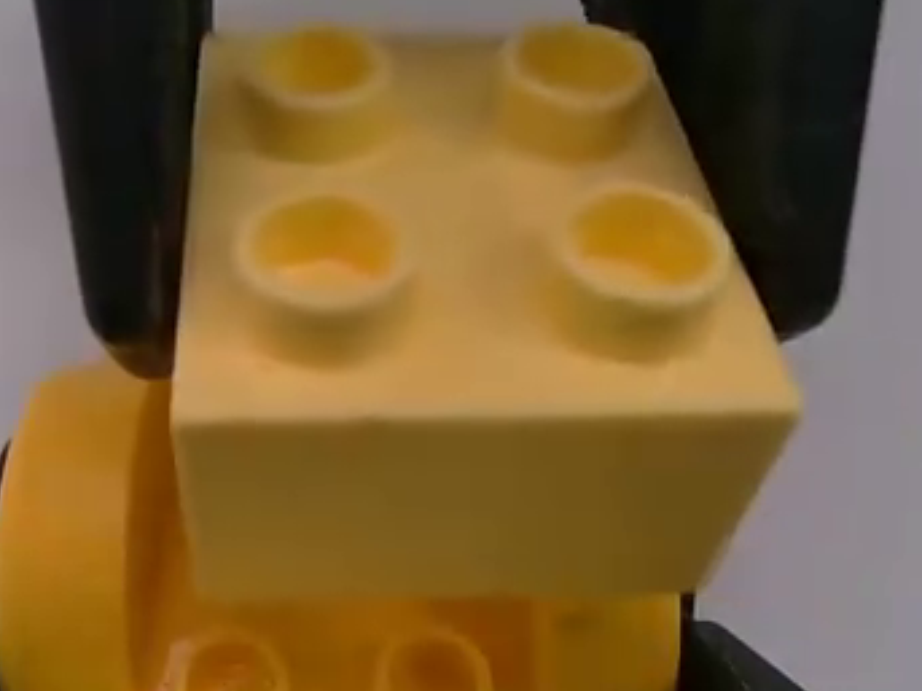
Does the paler yellow block at <479, 361> measure less than 2 in from side to side? True or false? -> True.
distance from camera to the paler yellow block at <479, 361>? Measure in inches. Leave out the unit. -> 2.2
